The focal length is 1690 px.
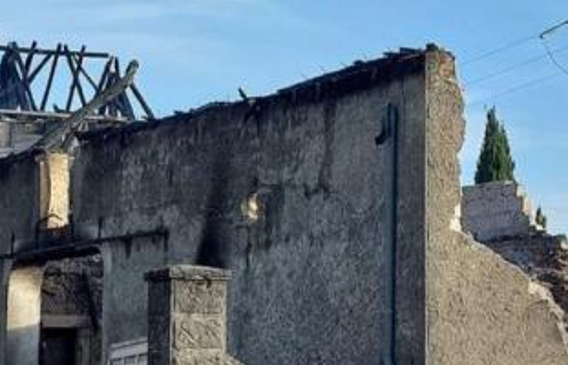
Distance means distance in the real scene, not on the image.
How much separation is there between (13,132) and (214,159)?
21.8m

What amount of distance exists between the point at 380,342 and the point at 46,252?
6.81 m

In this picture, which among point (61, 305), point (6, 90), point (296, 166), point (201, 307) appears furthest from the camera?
point (6, 90)

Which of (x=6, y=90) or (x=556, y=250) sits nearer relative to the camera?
(x=556, y=250)

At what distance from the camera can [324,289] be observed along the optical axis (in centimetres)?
1694

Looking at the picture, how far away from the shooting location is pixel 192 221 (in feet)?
62.3

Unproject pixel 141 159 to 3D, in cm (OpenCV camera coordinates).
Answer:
(-169, -27, 2006)

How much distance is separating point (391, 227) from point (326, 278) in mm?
1032

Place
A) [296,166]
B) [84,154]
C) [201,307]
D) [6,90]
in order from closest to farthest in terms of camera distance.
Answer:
[201,307] → [296,166] → [84,154] → [6,90]

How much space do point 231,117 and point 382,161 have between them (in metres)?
2.65

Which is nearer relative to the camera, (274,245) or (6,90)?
(274,245)

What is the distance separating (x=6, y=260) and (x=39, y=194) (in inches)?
47.0

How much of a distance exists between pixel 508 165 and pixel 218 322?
31699mm

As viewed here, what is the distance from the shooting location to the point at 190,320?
48.6ft

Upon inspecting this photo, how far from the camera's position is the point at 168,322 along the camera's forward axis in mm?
14724

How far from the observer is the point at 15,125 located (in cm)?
3959

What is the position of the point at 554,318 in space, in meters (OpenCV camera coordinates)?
(2.64, 1.33, 16.52)

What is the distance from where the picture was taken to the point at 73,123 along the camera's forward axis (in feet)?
99.7

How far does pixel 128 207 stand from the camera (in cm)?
2017

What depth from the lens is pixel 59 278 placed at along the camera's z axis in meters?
26.1

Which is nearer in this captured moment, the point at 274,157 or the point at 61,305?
the point at 274,157

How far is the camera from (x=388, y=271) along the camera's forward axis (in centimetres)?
1630

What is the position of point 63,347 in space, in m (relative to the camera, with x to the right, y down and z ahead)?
(-3.41, 2.55, 25.99)
